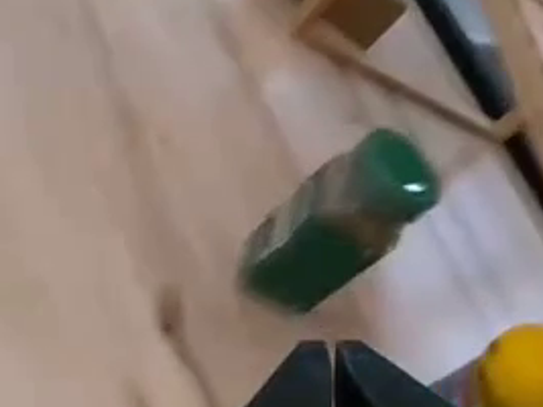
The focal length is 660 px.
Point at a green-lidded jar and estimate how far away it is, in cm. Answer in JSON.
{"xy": [330, 230], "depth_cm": 30.7}
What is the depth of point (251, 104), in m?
0.442
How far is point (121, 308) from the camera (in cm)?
30.4
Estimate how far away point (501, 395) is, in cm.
34.4
